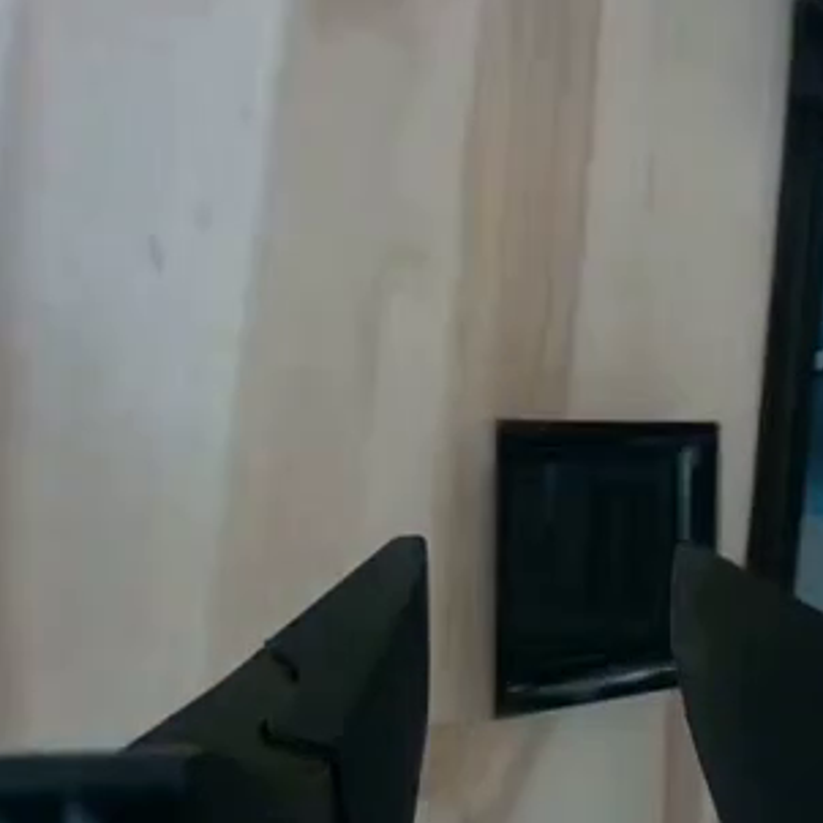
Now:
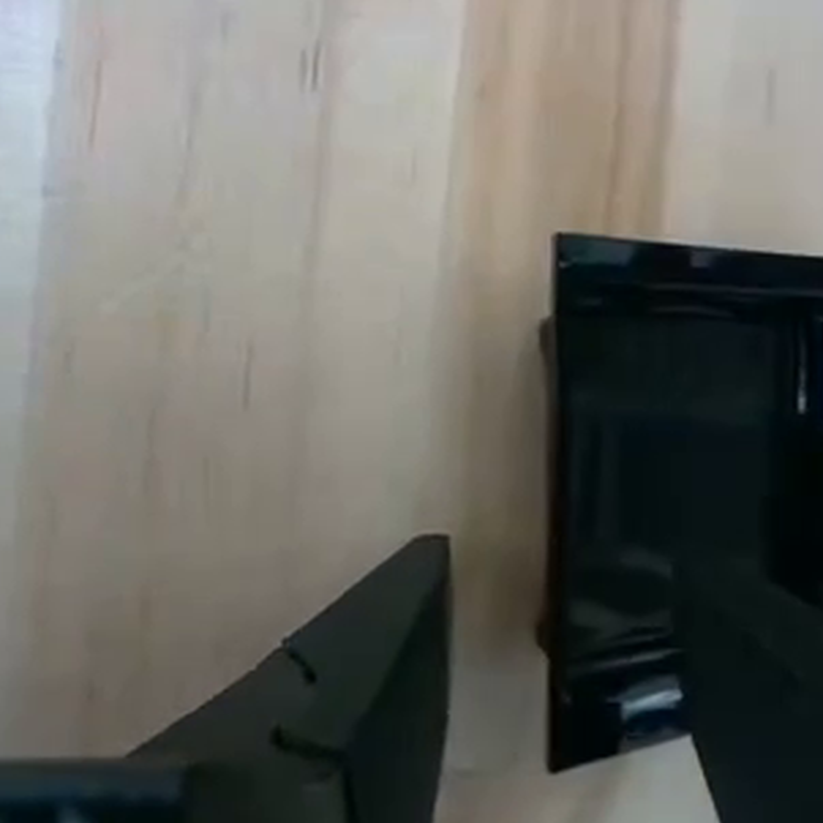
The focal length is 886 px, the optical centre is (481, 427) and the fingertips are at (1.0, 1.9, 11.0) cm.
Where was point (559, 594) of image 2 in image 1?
[505, 616]
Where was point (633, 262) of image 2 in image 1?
[547, 430]
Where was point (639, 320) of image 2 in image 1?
[553, 458]
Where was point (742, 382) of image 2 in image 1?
[622, 493]
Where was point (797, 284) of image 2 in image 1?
[653, 436]
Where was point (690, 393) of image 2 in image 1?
[587, 500]
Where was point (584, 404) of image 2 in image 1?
[519, 507]
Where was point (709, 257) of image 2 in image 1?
[594, 425]
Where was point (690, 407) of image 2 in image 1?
[587, 509]
